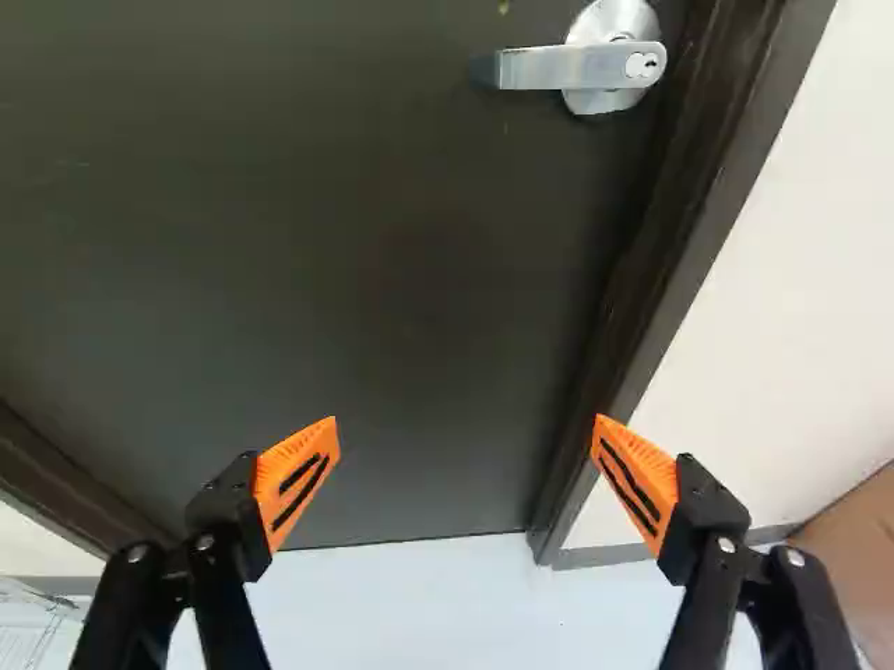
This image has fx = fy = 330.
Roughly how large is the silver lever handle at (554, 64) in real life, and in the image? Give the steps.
Actual size ≈ 14.6 cm
Edges: (471, 64), (665, 64)
Size in the image = 665 - 471 = 194 px
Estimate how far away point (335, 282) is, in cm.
39.5
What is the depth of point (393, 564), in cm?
95.0
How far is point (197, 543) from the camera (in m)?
0.102
